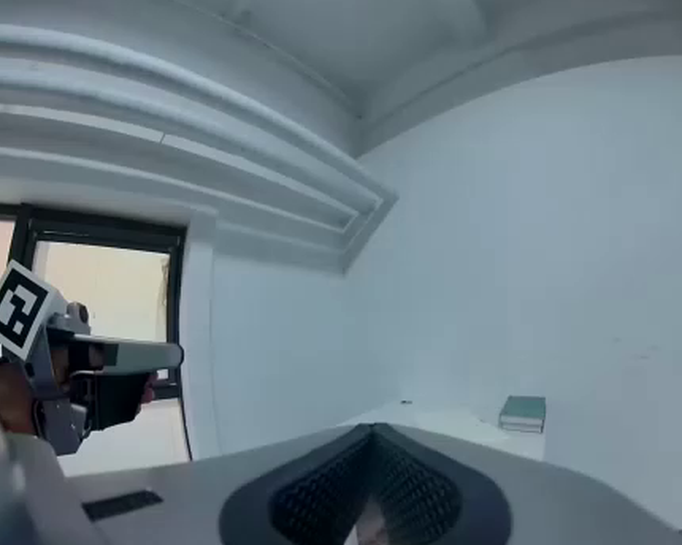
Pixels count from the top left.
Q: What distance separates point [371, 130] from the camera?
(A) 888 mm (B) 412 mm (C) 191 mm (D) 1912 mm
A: (D)
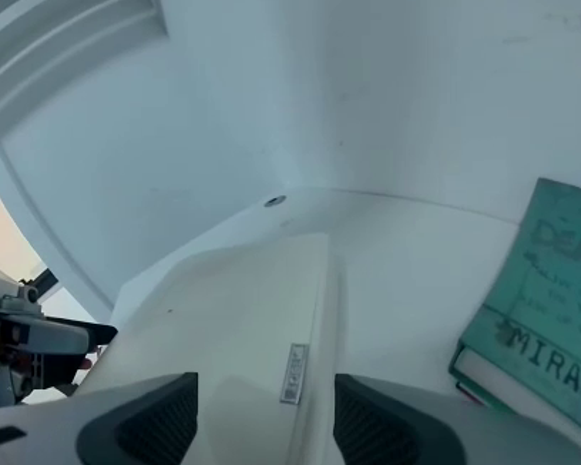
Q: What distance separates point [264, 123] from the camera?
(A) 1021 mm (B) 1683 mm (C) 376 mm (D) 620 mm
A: (D)
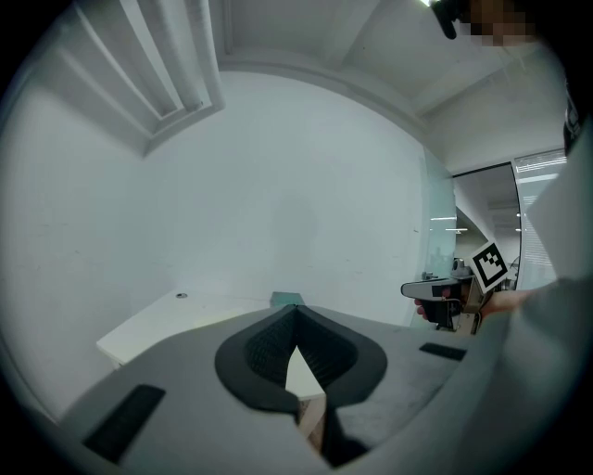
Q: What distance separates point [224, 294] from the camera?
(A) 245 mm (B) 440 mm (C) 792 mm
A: (C)
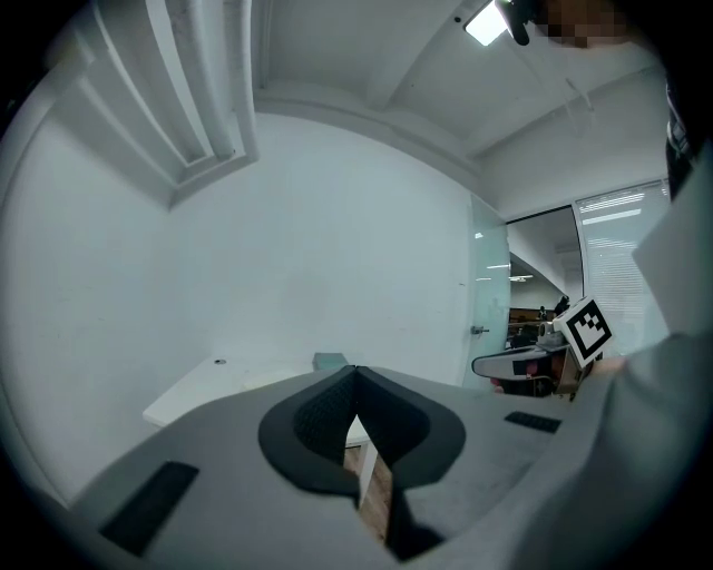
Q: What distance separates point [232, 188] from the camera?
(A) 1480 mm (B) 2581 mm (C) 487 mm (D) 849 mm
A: (D)
